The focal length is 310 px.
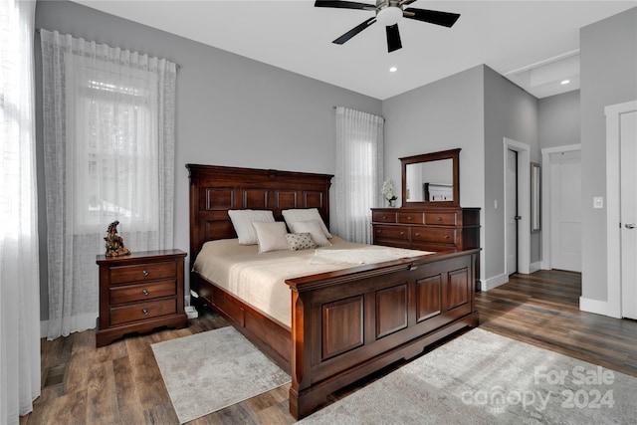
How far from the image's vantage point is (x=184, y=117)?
3.53 m

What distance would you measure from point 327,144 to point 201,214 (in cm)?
226

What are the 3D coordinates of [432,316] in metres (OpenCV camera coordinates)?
(0.93, 0.84, 2.51)

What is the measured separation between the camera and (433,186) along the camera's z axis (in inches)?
191

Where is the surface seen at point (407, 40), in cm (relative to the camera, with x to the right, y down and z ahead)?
(105, -203, 363)

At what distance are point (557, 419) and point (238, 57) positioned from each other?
177 inches

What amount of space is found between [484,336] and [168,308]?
2.86 metres

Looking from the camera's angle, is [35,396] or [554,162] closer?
[35,396]

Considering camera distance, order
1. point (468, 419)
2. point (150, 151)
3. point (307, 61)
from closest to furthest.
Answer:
point (468, 419), point (150, 151), point (307, 61)

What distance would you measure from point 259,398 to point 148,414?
60 centimetres

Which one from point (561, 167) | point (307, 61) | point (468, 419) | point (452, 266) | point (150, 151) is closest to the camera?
point (468, 419)

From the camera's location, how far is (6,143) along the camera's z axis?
5.21 feet

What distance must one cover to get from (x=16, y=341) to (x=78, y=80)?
2.38 meters

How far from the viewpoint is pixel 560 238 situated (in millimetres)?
5551

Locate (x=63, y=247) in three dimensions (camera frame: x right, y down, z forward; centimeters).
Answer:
(-231, 31, 279)

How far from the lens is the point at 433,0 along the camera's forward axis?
2930 millimetres

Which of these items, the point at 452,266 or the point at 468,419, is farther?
the point at 452,266

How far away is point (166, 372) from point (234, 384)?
0.53 m

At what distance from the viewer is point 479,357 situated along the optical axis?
2.33 metres

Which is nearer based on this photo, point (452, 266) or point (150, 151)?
point (452, 266)

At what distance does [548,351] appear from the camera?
95.3 inches

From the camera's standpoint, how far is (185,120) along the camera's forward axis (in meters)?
3.53

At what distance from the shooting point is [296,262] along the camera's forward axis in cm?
261
